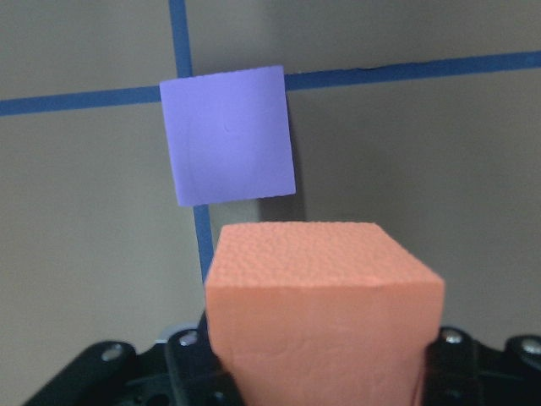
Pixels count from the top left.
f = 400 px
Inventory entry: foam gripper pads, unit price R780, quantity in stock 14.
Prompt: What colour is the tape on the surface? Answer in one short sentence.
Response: The tape is blue.

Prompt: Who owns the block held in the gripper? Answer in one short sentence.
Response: I can't tell from the photo who owns the block.

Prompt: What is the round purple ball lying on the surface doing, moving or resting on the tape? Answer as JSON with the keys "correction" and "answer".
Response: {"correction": "The purple object is a square-faced block, not a round ball.", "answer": "It appears to be resting over the tape lines."}

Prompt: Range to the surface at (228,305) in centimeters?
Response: 9.4

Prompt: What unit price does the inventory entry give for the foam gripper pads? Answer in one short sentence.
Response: The unit price given is R780.

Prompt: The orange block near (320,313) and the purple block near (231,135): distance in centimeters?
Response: 11.3

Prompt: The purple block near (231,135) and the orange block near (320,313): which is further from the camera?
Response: purple block

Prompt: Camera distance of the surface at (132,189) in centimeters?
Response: 25.8

